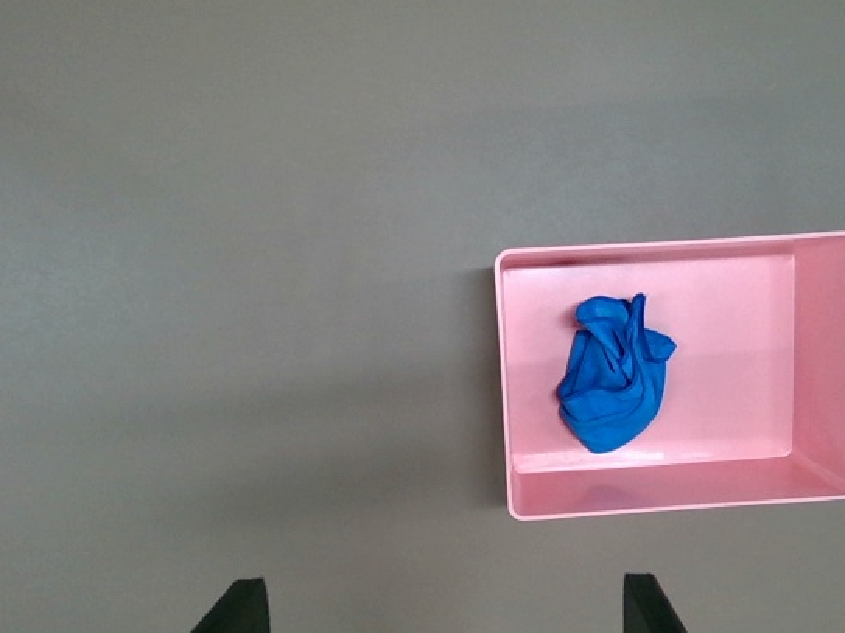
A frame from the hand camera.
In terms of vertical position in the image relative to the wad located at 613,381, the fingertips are further down.
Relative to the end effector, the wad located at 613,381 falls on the right.
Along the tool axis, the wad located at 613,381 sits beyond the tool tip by 16.5 in.
